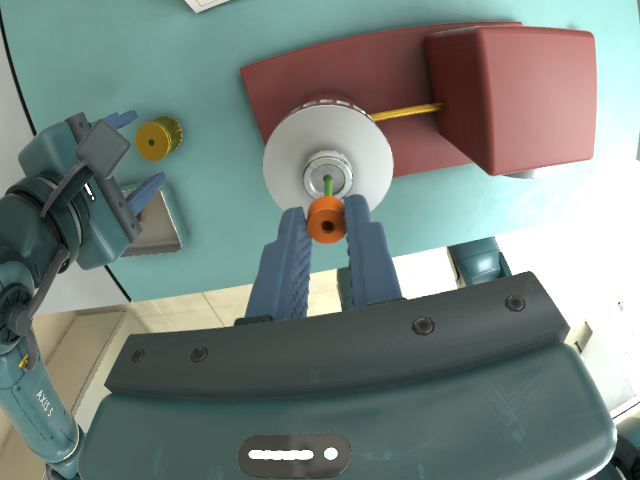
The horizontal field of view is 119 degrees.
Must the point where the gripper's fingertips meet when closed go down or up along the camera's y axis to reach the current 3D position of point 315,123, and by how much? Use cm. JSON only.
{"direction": "up", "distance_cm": 6.4}

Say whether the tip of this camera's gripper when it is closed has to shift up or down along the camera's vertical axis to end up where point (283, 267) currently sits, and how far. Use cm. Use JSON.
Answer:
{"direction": "down", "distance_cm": 2.1}

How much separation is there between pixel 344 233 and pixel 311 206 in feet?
0.07

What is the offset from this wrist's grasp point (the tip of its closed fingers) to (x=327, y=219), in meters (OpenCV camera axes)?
(0.000, 0.001, -0.009)

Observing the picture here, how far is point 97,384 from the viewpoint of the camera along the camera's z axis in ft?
4.18

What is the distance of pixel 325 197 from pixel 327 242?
0.87 inches

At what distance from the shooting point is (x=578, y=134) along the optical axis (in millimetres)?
171

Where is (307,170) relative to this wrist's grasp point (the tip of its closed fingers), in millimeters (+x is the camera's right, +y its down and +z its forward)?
(-11, -32, 33)

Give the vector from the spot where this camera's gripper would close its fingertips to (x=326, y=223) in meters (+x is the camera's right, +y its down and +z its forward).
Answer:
(0.000, 0.002, 0.002)

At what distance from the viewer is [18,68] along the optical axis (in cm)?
24.0

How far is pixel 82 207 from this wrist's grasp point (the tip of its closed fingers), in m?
0.16

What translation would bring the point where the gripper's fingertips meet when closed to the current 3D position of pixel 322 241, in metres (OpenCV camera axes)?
(-0.002, 0.011, -0.002)

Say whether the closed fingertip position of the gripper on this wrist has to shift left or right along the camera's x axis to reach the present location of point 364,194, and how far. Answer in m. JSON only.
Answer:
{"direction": "right", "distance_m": 0.028}

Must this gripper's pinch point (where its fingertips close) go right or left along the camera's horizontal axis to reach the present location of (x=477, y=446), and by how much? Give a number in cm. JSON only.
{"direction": "right", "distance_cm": 2.0}

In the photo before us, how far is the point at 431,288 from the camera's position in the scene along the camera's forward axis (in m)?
1.57

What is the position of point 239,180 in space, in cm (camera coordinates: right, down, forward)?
(-9.5, -7.0, 35.0)

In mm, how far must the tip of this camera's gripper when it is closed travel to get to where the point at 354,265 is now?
56

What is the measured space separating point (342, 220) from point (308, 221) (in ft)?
0.05

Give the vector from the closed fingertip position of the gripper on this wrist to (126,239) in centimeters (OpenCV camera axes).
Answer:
(-15.3, 1.0, 5.2)

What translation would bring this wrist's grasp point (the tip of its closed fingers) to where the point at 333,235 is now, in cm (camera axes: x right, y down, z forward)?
(0.3, 0.9, -0.4)
